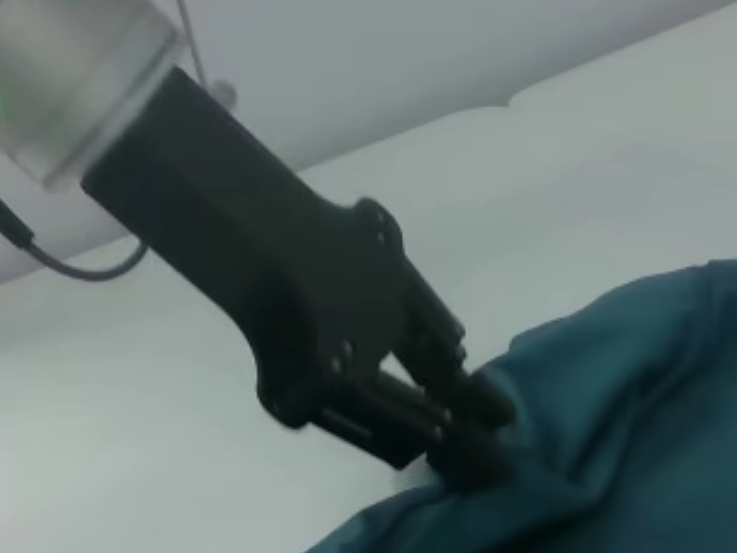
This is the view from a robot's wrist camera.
I'd like to know which is nearer the camera: the surface at (488,10) or the surface at (224,234). The surface at (224,234).
Estimate depth: the surface at (459,139). Report lengths in inches. Round it. Don't use digits. Thirty-four inches.
Q: distance between the surface at (93,122) and the surface at (122,292)? Report lengths in inches. Round it. Don't use digits. Fourteen inches.
how far away is the surface at (202,306) from the camera in this shot
Report lengths in inches. Round it. Don't use digits. Twenty-eight inches.
The surface at (124,86) is how far from the camera? Report lengths in inches. Round it. Don't use digits. Sixteen inches.
